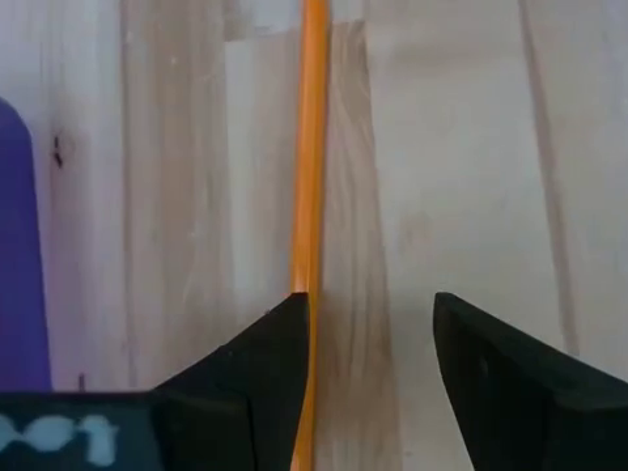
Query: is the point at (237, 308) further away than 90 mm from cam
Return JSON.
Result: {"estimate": true}
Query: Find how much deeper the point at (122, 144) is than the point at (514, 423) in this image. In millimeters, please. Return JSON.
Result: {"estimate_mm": 71}
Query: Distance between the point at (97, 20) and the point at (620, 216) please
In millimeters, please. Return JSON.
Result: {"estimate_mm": 169}
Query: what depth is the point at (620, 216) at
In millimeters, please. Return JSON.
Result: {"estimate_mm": 104}
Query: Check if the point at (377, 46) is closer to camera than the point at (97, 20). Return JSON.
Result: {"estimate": true}
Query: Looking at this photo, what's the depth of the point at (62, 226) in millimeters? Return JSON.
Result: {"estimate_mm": 138}
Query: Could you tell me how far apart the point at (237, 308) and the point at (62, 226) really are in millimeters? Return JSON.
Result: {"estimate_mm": 64}
